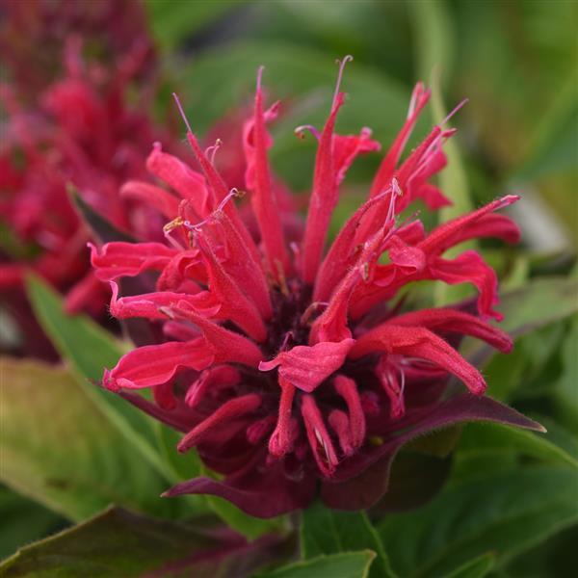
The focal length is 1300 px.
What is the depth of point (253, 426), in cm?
15.4
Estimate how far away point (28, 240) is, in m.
0.24
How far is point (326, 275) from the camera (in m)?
0.16
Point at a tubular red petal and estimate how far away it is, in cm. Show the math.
Location: (264, 183)
Opposite edges: (260, 69), (275, 275)
Size in the image = √((275 - 260)² + (275 - 69)²) = 207 px
Physical size ≈ 2.6 cm
Distance = focal length × physical size / size in the image = 1300 × 2.6 / 207 = 16.3 cm
